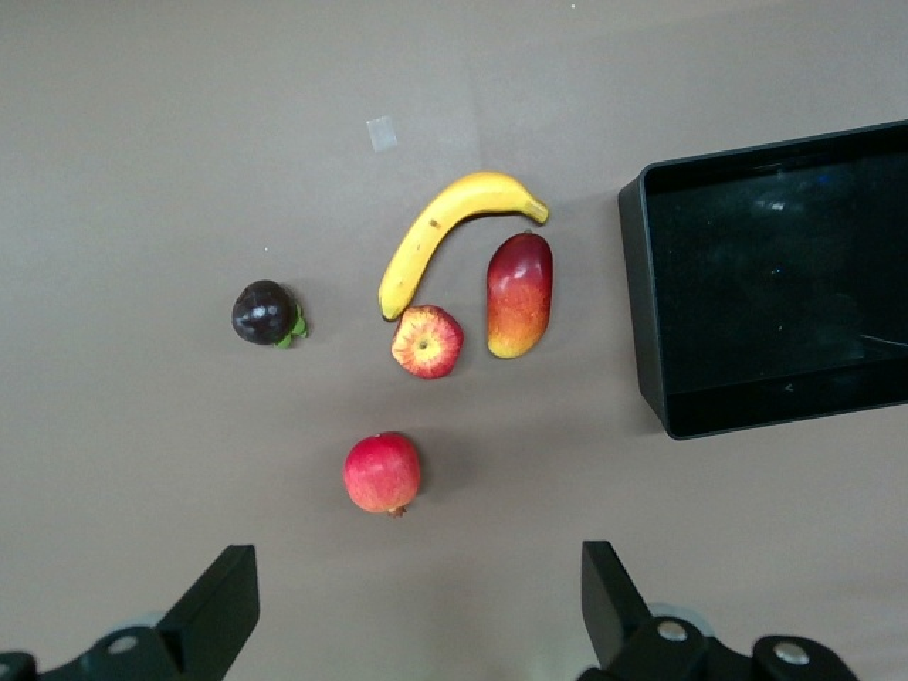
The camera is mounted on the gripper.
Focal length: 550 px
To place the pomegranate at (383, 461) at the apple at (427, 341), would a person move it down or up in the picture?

up

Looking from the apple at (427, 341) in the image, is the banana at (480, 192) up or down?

up

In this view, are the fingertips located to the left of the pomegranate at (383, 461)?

no

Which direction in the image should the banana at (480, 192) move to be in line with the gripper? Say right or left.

left

